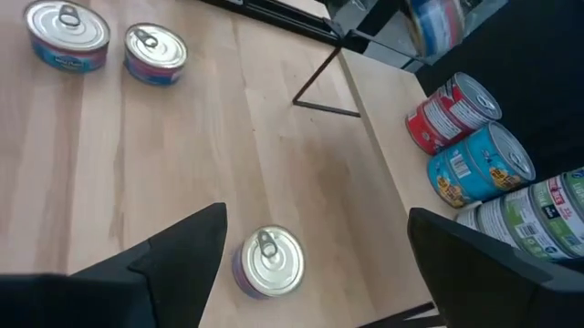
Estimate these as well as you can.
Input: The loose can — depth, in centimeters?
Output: about 35.0 cm
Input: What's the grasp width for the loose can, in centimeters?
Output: about 8.9 cm
